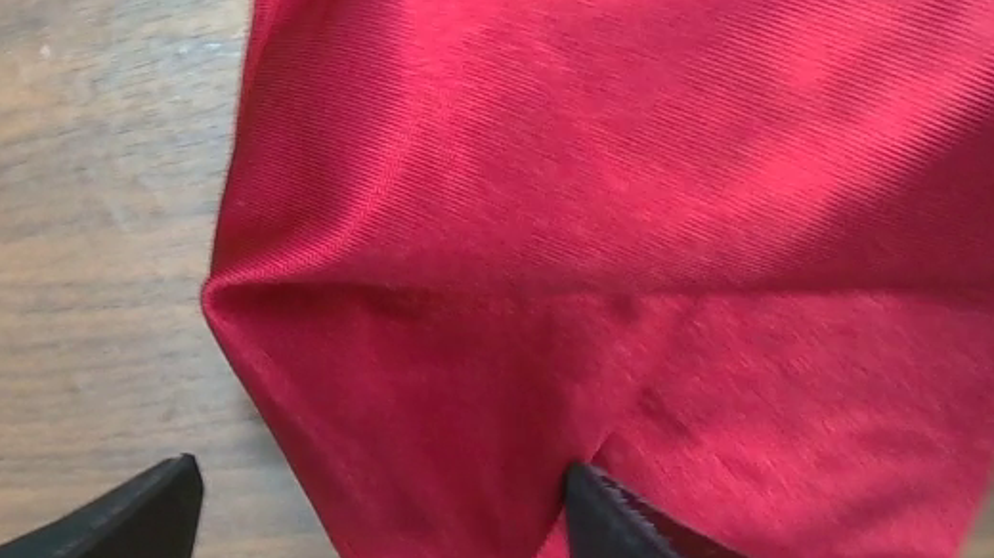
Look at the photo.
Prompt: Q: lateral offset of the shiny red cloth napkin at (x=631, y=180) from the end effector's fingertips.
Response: Estimate: 4.1 cm to the right.

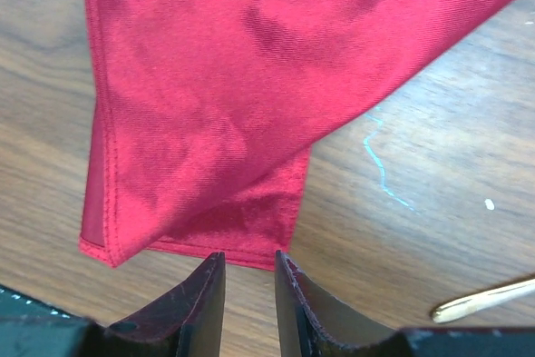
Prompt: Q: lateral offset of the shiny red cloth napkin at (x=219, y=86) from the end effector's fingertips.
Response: Estimate: 1.3 cm to the left.

